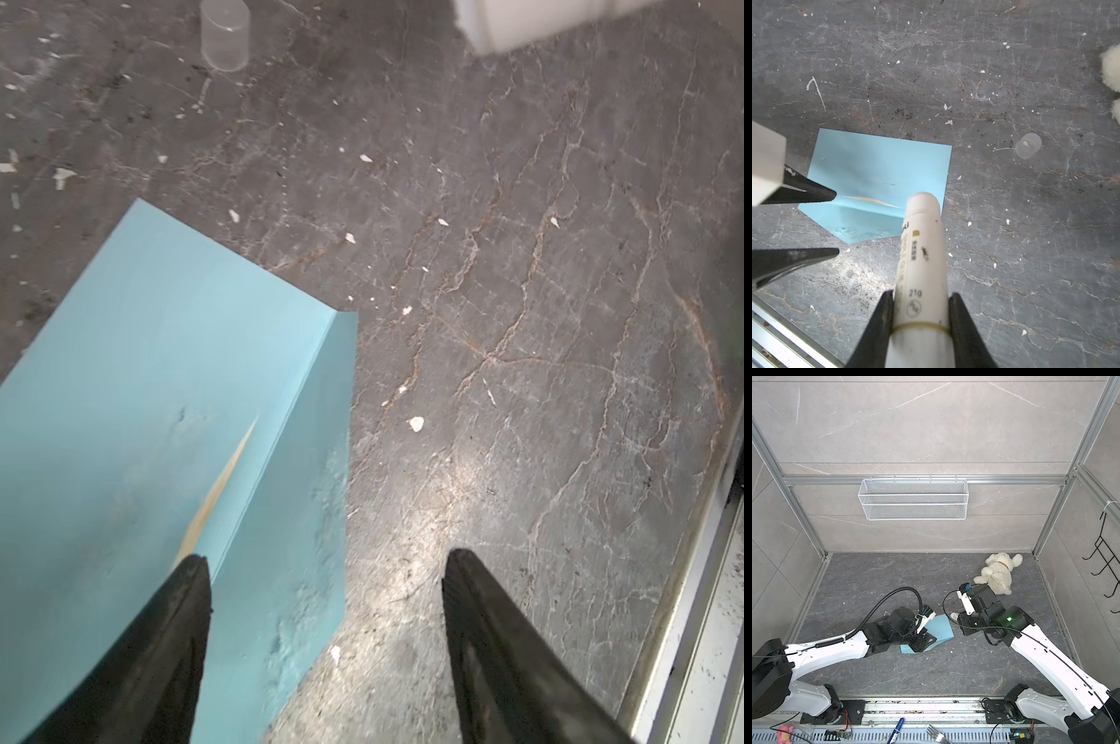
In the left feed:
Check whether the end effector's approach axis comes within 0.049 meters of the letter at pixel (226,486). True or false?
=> false
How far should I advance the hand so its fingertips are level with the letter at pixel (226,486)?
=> 7.7 centimeters
